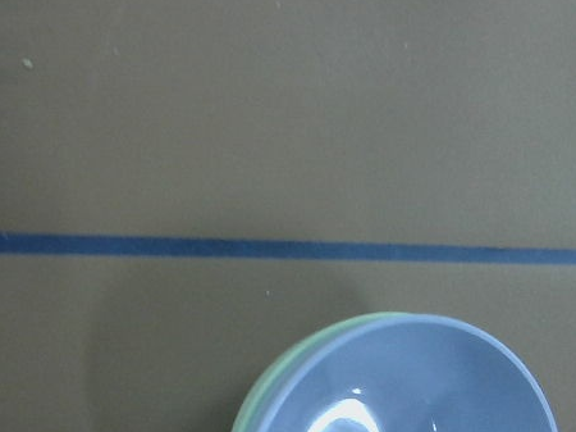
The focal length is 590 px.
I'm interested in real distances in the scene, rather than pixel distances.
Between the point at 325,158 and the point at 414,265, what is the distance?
7.8 centimetres

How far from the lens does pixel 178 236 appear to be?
11.55 inches

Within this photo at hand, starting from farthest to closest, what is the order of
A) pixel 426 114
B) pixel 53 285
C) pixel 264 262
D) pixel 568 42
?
pixel 568 42 > pixel 426 114 > pixel 264 262 > pixel 53 285

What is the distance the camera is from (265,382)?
26.8 centimetres

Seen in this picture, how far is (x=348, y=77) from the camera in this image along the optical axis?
333mm

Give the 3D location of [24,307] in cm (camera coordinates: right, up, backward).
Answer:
(-12.2, -4.2, -26.8)

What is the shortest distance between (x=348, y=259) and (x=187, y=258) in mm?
87

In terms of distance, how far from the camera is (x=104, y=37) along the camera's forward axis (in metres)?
0.294

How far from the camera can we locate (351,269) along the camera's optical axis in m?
0.320

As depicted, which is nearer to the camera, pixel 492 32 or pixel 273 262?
pixel 273 262

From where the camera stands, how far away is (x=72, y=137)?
0.931ft

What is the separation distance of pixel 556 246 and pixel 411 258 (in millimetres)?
99

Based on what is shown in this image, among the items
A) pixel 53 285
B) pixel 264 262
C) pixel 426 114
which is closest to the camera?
pixel 53 285

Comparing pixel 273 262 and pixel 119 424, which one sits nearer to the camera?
pixel 119 424

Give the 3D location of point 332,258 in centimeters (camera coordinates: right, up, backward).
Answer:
(2.3, -2.3, -31.7)

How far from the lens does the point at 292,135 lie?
31.8cm

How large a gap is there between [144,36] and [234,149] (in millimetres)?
71

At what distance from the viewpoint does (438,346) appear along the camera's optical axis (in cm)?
28.7

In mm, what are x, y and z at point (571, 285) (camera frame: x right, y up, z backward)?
(172, -42, -367)

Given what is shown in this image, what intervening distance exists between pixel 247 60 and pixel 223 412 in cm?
18.1

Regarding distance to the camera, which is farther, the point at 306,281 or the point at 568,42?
the point at 568,42

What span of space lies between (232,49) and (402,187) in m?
0.119

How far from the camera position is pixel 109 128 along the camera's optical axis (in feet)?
0.950
